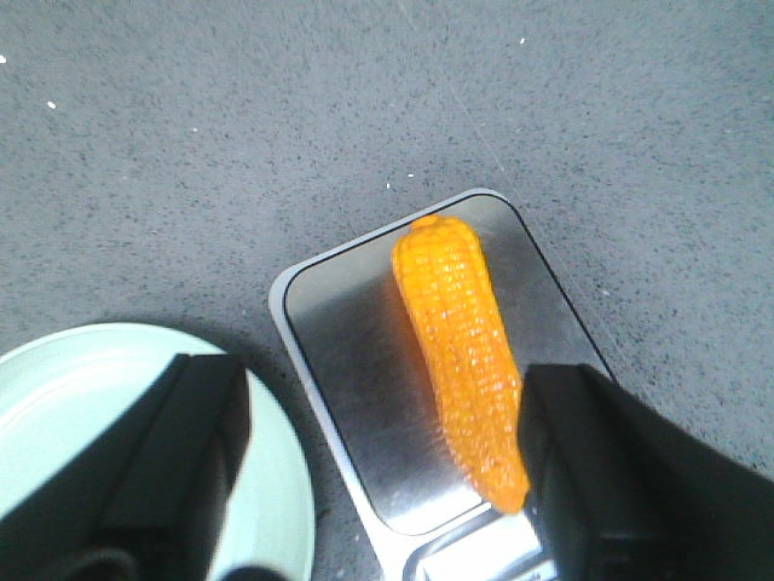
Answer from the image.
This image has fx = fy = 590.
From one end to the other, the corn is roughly 13.8 cm.
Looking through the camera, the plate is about 30.3 cm away.
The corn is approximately 3.7 cm in width.
